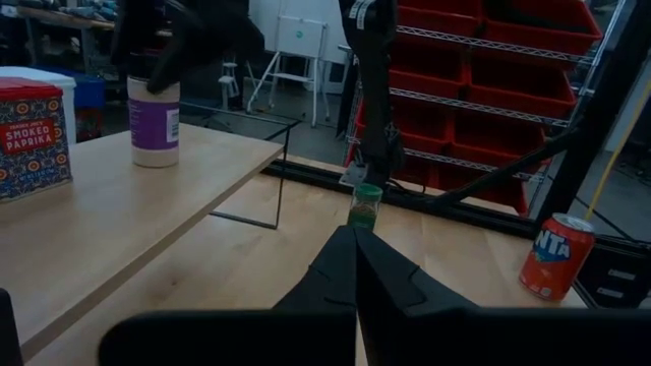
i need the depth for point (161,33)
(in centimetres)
33.2 centimetres.
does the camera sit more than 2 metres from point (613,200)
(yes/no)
Yes.
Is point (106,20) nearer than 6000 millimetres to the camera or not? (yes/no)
Yes.
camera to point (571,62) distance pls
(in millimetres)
1708 millimetres.
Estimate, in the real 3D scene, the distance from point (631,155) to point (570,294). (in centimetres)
556.9 centimetres.
